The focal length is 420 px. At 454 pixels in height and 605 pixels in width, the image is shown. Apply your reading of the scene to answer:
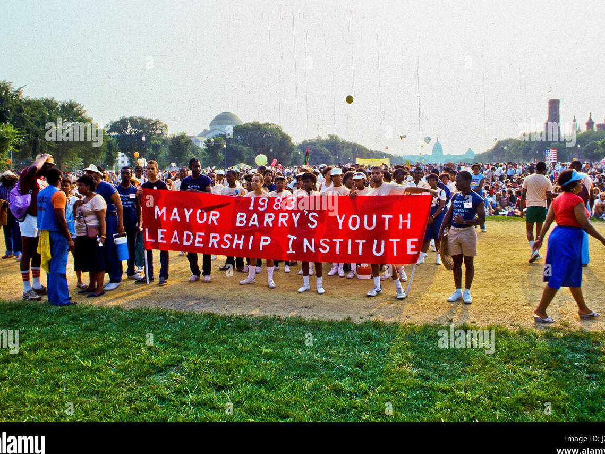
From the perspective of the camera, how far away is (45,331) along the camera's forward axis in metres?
5.42

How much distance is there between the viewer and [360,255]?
6950 millimetres

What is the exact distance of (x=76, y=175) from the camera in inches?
1559

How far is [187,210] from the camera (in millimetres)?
7798

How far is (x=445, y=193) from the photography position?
31.0 ft

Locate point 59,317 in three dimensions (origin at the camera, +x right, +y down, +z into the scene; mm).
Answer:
(-3380, 1259, 5966)

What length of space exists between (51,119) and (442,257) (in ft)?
169

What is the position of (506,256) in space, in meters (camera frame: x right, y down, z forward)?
(4.84, 0.70, 10.00)

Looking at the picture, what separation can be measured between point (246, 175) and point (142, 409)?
264 inches

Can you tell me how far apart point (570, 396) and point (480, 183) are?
9.13m

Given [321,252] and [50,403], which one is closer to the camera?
[50,403]

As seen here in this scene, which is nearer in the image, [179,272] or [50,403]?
[50,403]

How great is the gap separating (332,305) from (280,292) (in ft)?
4.07

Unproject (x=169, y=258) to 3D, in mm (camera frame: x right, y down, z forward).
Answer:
(-3391, 809, 10920)

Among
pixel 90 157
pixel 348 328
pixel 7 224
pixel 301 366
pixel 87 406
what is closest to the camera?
pixel 87 406

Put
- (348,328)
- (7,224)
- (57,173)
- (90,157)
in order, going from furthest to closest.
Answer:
(90,157)
(7,224)
(57,173)
(348,328)

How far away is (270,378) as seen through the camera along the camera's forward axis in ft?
13.4

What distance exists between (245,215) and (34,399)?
4423mm

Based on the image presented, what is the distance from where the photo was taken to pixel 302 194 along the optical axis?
7532 mm

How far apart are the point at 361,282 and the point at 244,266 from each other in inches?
109

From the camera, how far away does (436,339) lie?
4.97 metres

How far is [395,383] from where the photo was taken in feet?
13.0

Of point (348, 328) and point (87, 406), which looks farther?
point (348, 328)
